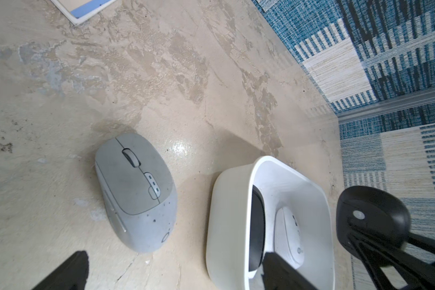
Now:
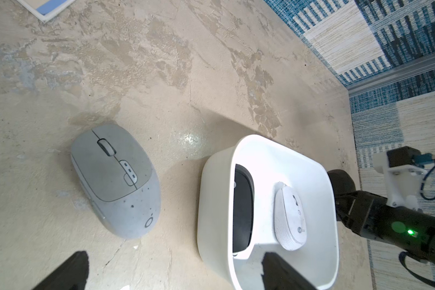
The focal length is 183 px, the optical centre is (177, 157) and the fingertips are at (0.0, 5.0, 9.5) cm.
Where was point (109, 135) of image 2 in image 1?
[133, 145]
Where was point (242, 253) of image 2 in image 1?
[253, 273]
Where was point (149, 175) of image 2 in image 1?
[170, 189]
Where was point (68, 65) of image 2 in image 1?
[94, 70]
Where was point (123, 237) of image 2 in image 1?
[137, 251]
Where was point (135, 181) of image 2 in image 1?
[159, 194]
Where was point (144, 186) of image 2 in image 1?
[166, 200]
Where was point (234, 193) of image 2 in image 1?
[251, 212]
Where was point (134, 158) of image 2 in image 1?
[157, 170]
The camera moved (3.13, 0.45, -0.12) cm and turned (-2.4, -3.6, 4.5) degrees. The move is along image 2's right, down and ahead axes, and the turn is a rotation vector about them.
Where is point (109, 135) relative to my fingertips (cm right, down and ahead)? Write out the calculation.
Match in image 1: (133, 145)
Lens distortion: small
Corrected for the turn = (133, 145) rotated by (2.4, 3.6, -4.5) degrees = (144, 141)
Disparity in x = 144 − 109 = 35 px
Pixels from centre = 144 − 177 = -33 px
Depth = (focal length × move right − pixels from centre × move ahead) ÷ disparity = (183 × 3.13 − (-33) × (-0.12)) ÷ 35 = (572.79 − 3.96) ÷ 35 = 568.83 ÷ 35 = 16.3 cm
Right of the camera ≈ -6.1 cm
Down from the camera ≈ -1.8 cm
Offset = (right, down, depth) − fingertips = (-6.1, -1.8, 16.3) − (0.0, 5.0, 9.5) = (-6.1, -6.8, 6.8) cm
Would closing now pinch that exact spot? no
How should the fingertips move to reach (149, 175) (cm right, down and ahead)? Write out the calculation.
Match in image 1: (170, 189)
Lens distortion: small
Corrected for the turn = (170, 189) rotated by (2.4, 3.6, -4.5) degrees = (184, 181)
Disparity in x = 184 − 149 = 35 px
Pixels from centre = 184 − 177 = 7 px
Depth = (focal length × move right − pixels from centre × move ahead) ÷ disparity = (183 × 3.13 − 7 × (-0.12)) ÷ 35 = (572.79 − (-0.84)) ÷ 35 = 573.63 ÷ 35 = 16.4 cm
Right of the camera = (x − centre x) × depth ÷ focal length = (149 − 177) × 16.4 ÷ 183 = -2.5 cm
Down from the camera = (y − centre y) × depth ÷ focal length = (175 − 157) × 16.4 ÷ 183 = 1.6 cm
Offset = (right, down, depth) − fingertips = (-2.5, 1.6, 16.4) − (0.0, 5.0, 9.5) = (-2.5, -3.4, 6.9) cm
Would closing now pinch that exact spot? no
